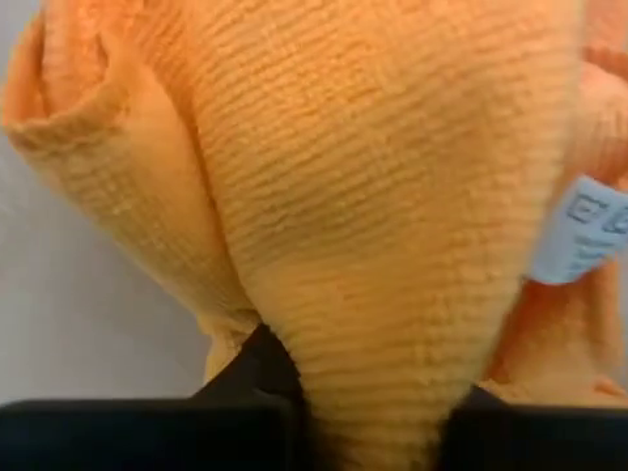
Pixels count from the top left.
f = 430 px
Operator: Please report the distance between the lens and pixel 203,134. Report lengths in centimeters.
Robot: 7.8
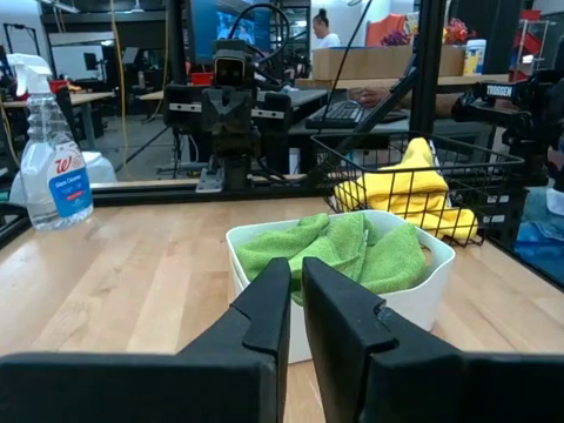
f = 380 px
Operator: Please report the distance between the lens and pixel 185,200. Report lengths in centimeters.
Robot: 76.1
